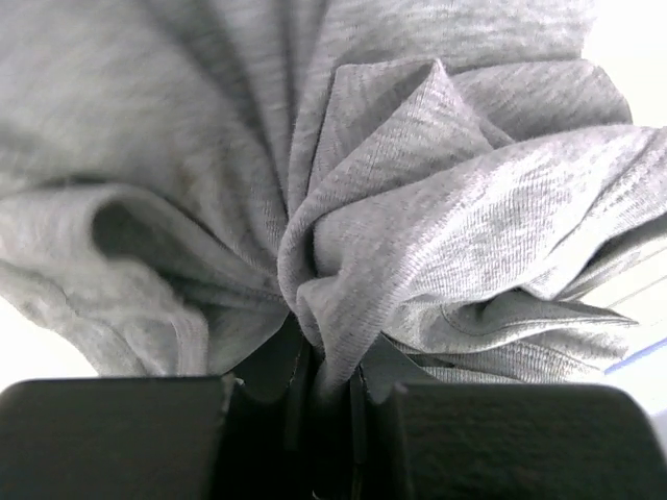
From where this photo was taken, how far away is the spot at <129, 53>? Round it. Roughly 4 in.
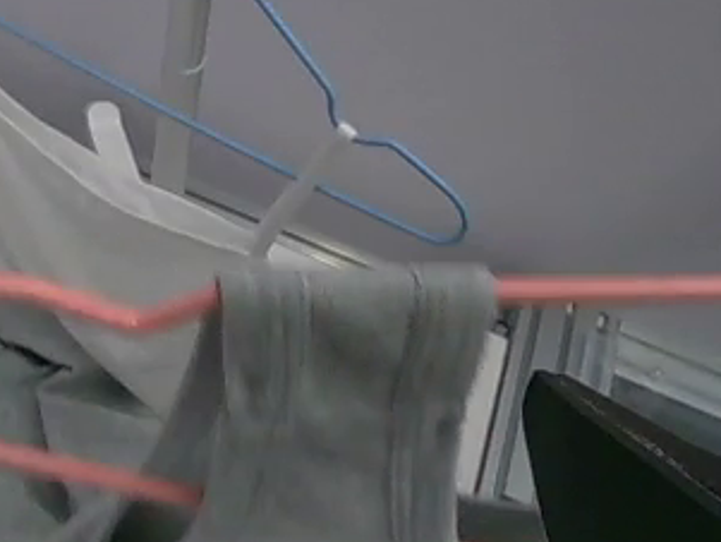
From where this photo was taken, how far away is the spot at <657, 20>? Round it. Roughly 25 in.
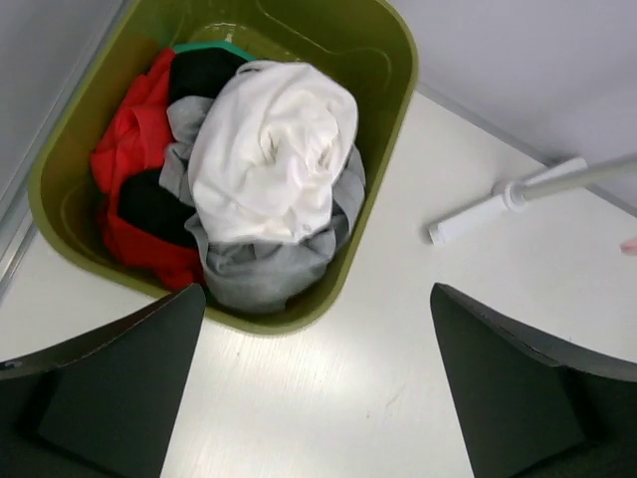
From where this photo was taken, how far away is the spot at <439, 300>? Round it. Roughly 6 in.
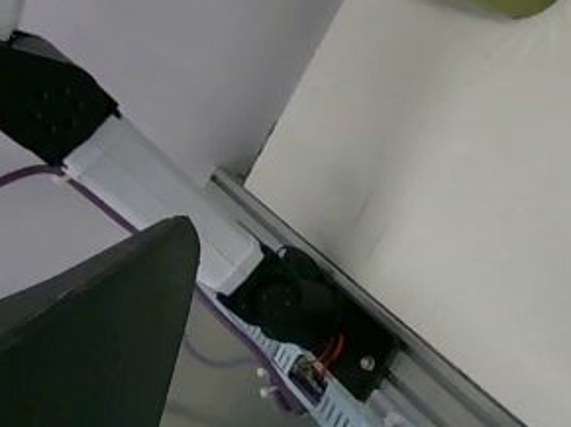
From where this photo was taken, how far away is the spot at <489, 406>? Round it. Roughly 25 in.
